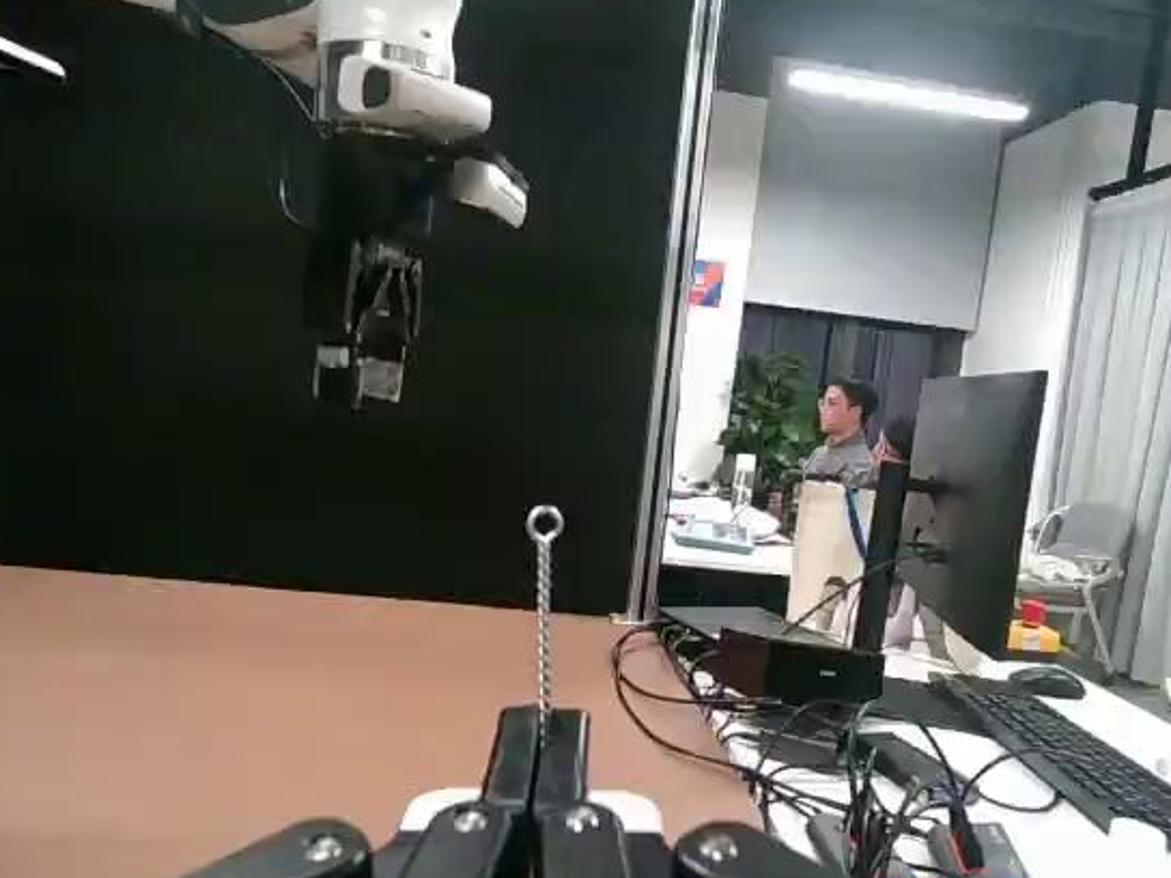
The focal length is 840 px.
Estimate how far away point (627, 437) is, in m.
1.352
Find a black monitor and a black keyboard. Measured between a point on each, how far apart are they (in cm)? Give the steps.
Black monitor: pixel (976, 433), depth ≈ 104.3 cm
Black keyboard: pixel (1096, 777), depth ≈ 89.3 cm
Difference across the image ≈ 38.2 cm
Depth difference = 104.3 − 89.3 = 15.0 cm
Distance = √(difference across the image² + depth difference²) = √(38.2² + 15.0²) = 41.0 cm
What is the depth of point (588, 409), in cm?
134.1
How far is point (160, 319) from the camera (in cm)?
127.9
